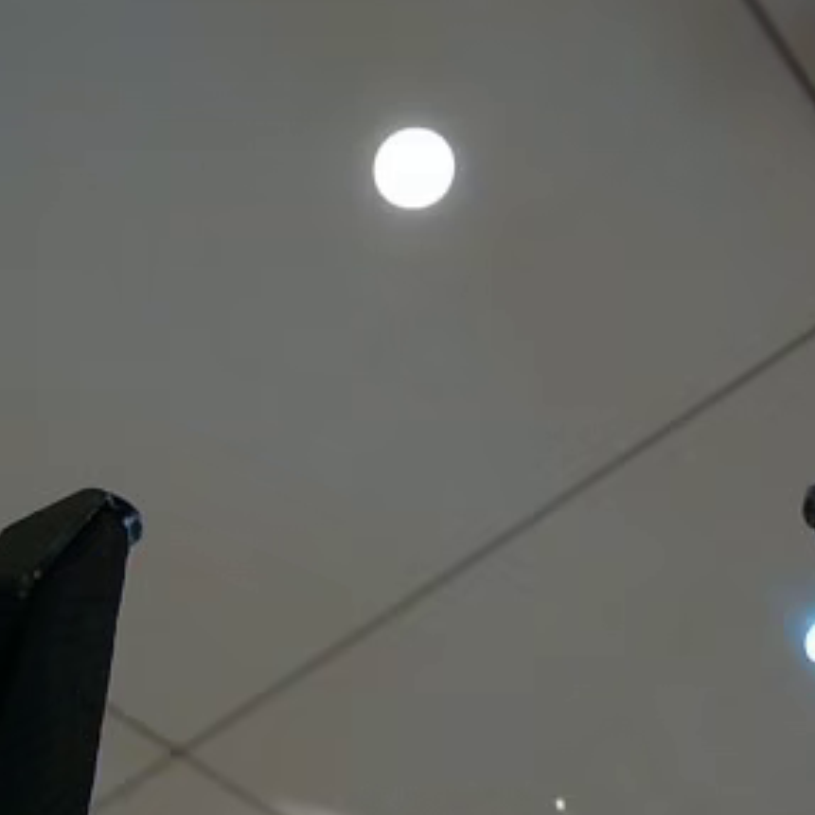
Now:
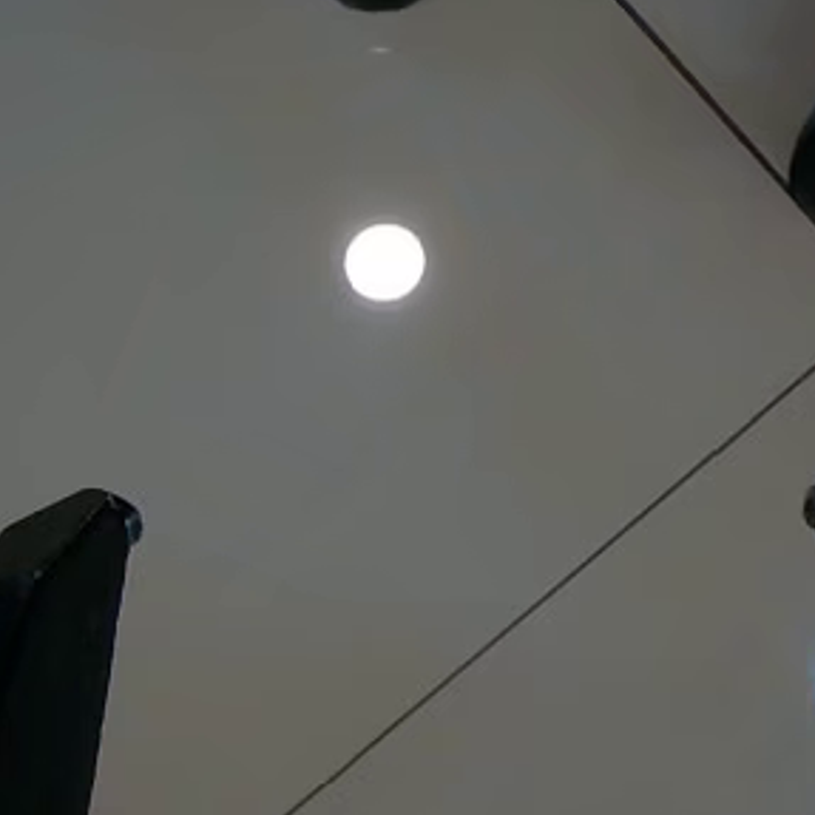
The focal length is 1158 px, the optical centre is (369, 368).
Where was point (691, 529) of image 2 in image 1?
[691, 466]
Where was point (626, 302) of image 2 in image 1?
[654, 231]
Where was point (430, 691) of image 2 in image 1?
[413, 596]
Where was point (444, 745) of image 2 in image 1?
[421, 649]
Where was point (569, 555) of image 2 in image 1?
[566, 478]
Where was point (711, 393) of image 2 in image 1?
[728, 332]
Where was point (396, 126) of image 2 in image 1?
[439, 25]
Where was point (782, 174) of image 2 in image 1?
out of view
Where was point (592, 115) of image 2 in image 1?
[643, 34]
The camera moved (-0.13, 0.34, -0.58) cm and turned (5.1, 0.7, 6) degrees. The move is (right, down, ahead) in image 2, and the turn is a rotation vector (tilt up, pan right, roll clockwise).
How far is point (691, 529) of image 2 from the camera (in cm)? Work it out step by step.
Match in image 1: (691, 466)
Lens distortion: small
Without the rotation = (691, 466) rotated by (-5.1, -0.7, -6) degrees = (693, 536)
Disparity in y = 536 - 529 = 7 px, too small to triangulate
Estimated depth: about 66.6 cm
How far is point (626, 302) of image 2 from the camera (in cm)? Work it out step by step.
Match in image 1: (654, 231)
Lens distortion: small
Without the rotation = (654, 231) rotated by (-5.1, -0.7, -6) degrees = (627, 307)
Disparity in y = 307 - 302 = 5 px, too small to triangulate
Estimated depth: about 60.9 cm
